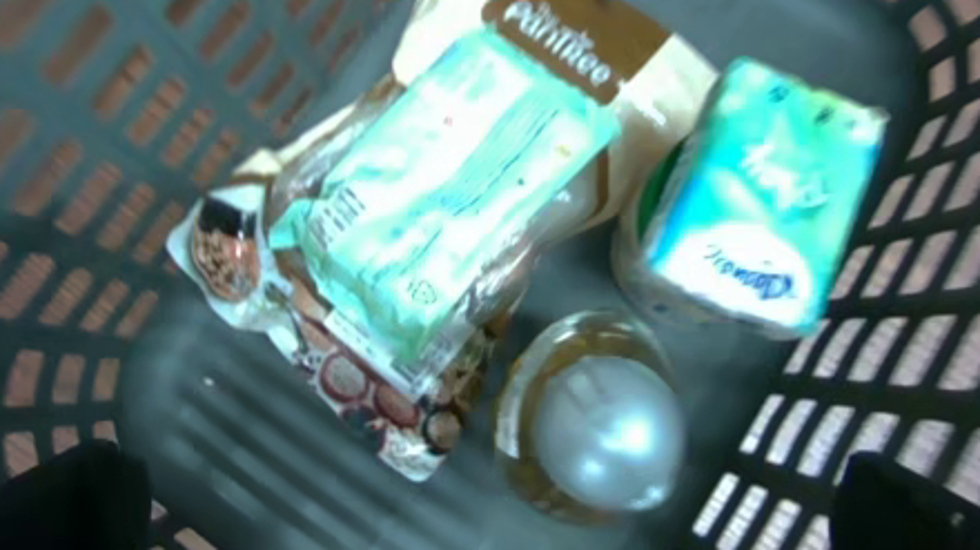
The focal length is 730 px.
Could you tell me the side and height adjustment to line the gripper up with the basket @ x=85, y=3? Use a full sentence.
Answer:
To aim the arm at the basket @ x=85, y=3, jog it 105 mm to the left and 41 mm up.
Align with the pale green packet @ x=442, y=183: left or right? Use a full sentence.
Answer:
To reach the pale green packet @ x=442, y=183, the hand has to go left.
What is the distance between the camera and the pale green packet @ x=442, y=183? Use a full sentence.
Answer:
The pale green packet @ x=442, y=183 sits 277 mm from the camera.
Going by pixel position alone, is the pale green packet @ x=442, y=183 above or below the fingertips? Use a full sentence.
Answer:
The pale green packet @ x=442, y=183 appears above the fingertips in the image.
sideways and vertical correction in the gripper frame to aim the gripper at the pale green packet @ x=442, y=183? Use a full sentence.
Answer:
Aligning the claw with the pale green packet @ x=442, y=183 in the gripper frame takes 15 mm to the left and 35 mm down.
